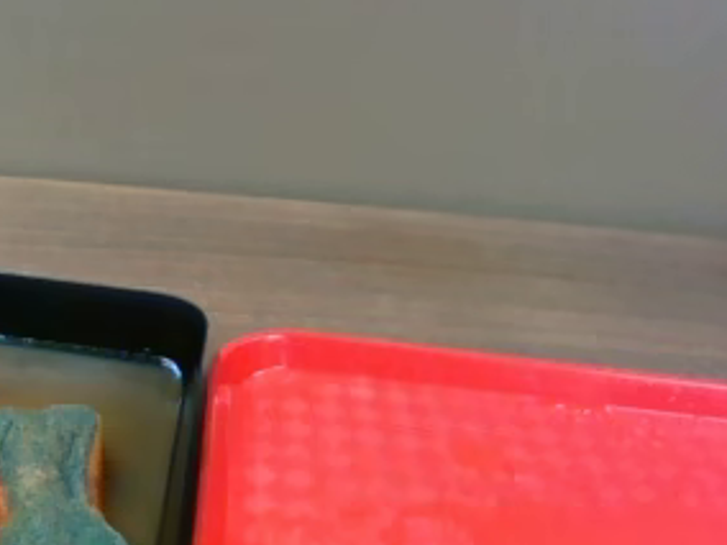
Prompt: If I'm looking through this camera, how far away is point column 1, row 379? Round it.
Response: 36 cm

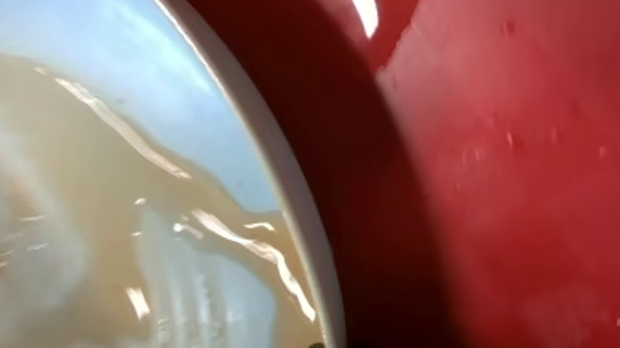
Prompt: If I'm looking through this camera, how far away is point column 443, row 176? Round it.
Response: 8 cm

